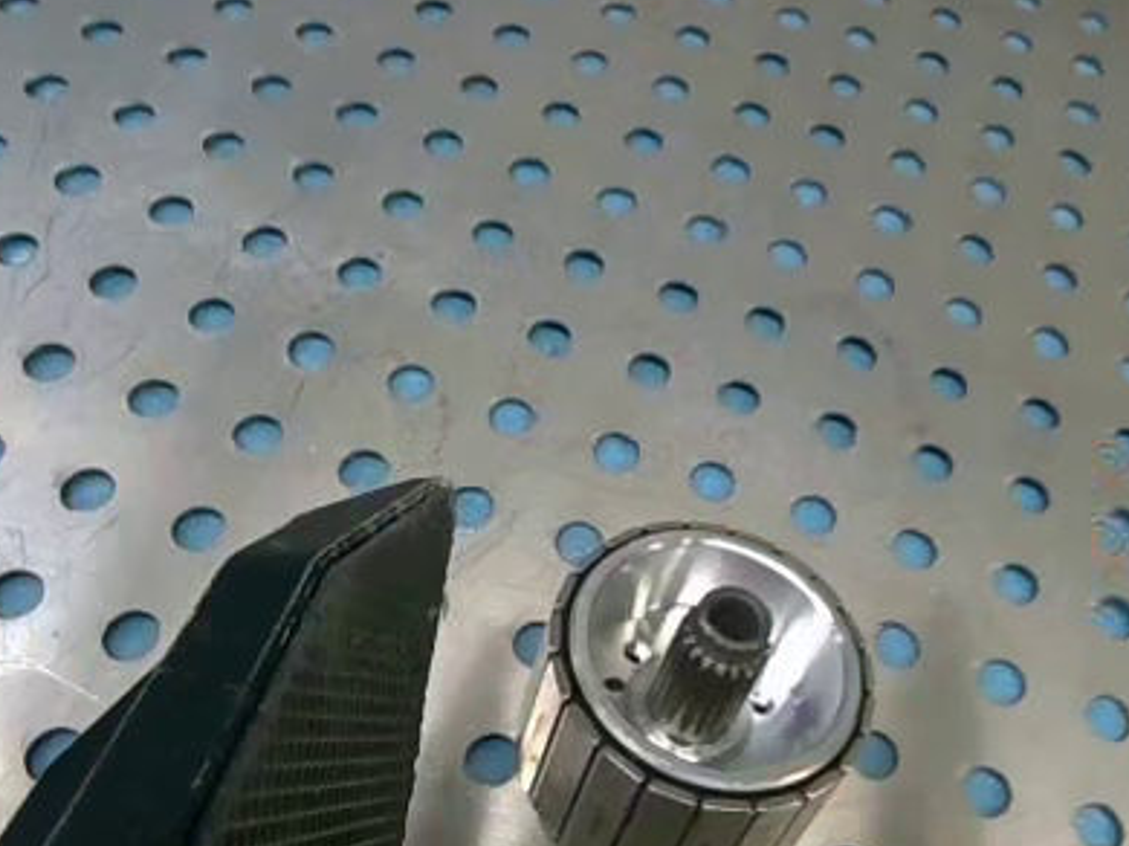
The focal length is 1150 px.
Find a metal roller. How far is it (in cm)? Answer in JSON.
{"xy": [699, 696], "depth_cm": 11.5}
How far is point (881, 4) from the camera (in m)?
0.237
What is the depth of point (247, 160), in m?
0.181
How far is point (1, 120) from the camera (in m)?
0.177
